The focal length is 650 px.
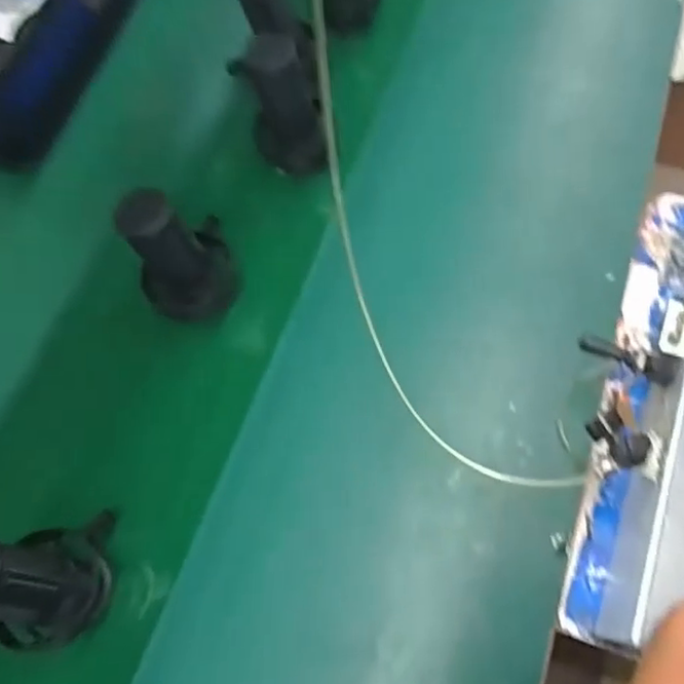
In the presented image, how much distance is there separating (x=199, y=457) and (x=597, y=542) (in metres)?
0.43

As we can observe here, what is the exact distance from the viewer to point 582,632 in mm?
591

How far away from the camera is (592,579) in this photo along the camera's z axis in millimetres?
608

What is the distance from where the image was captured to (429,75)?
0.85 metres

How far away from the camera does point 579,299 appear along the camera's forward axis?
691mm

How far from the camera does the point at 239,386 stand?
773mm

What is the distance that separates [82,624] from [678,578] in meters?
0.51

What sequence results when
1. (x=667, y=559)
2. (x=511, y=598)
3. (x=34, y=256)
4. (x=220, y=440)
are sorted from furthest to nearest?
(x=34, y=256), (x=220, y=440), (x=511, y=598), (x=667, y=559)

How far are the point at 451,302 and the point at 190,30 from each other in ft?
2.01

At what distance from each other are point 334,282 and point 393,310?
0.07 meters

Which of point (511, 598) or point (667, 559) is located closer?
point (667, 559)

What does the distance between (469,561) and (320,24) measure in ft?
1.61

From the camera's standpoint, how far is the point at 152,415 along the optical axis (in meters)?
0.77

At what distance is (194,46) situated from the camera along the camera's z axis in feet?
3.26

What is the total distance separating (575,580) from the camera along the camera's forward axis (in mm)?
611

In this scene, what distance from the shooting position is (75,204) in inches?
35.55

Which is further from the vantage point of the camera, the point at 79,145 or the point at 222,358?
the point at 79,145

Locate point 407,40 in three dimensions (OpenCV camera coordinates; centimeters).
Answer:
(9.3, -42.1, 88.7)

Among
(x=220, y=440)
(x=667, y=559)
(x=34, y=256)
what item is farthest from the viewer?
(x=34, y=256)

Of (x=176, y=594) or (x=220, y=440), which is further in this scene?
(x=220, y=440)

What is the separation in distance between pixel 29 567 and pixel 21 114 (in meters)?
0.58

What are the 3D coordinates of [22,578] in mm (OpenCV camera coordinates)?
(-245, 184, 572)

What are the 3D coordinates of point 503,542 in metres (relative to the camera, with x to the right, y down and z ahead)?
(0.156, 0.190, 0.616)
